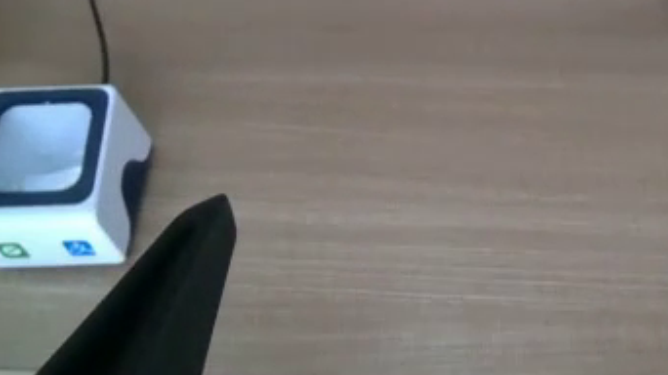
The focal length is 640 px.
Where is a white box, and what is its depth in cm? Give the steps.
Position in the image: (51, 188)
Endpoints: (49, 89), (55, 264)
Apparent span = √((55 - 49)² + (264 - 89)²) = 175 px
Real span ≈ 12.1 cm
Distance from the camera = focal length × real span / apparent span = 640 × 12.1 / 175 = 44.3 cm
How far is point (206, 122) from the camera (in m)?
0.51
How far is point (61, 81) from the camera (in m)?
0.54
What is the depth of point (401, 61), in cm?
54.7
